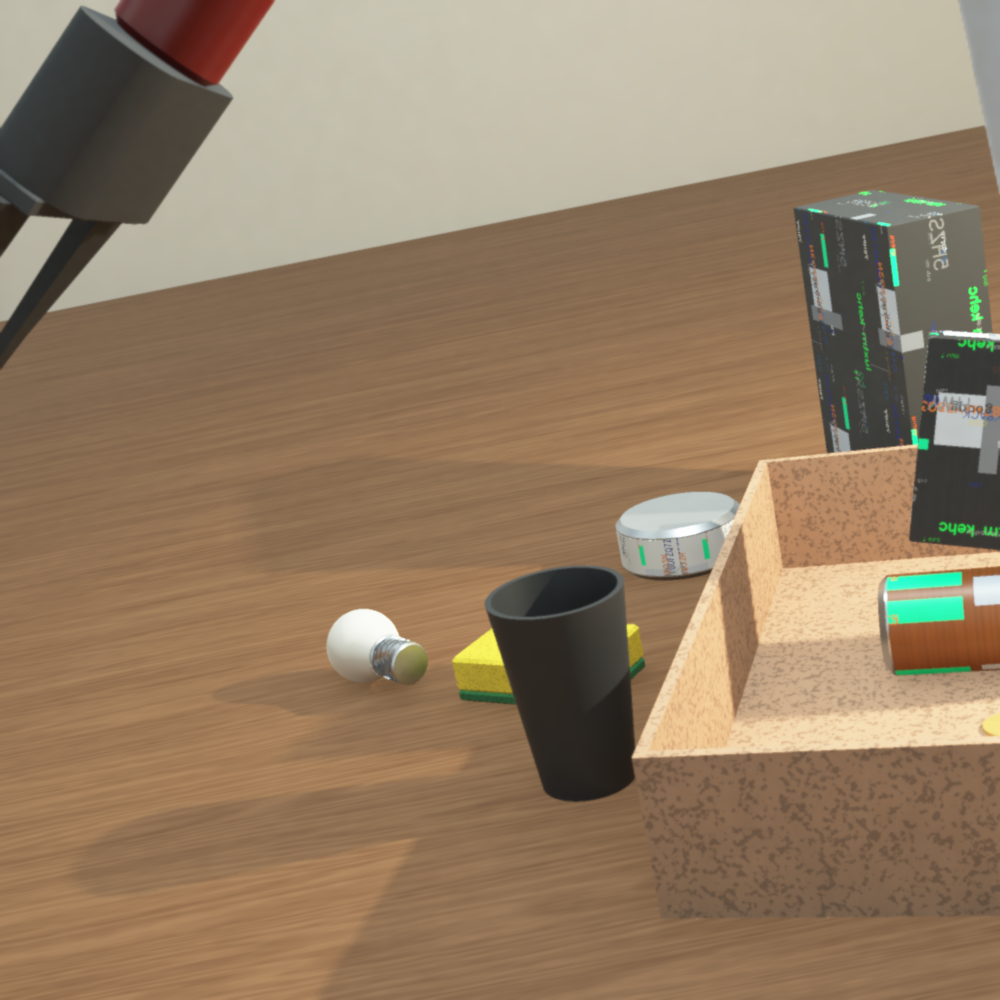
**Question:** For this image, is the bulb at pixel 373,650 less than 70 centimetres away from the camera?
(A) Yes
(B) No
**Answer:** (B)

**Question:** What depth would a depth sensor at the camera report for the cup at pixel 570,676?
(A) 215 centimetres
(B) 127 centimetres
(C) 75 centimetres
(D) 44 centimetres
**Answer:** (C)

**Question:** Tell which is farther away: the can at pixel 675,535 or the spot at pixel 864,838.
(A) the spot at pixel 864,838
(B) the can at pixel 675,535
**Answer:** (B)

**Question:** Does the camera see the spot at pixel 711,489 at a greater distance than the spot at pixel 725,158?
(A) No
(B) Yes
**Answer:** (A)

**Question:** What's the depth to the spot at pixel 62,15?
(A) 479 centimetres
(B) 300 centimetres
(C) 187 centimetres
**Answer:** (B)

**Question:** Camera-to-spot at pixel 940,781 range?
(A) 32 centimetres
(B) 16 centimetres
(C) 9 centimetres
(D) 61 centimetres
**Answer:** (D)

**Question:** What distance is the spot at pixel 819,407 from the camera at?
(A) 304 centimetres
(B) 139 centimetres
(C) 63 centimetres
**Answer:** (B)

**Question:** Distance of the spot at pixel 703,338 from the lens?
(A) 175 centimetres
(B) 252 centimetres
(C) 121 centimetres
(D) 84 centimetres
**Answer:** (A)

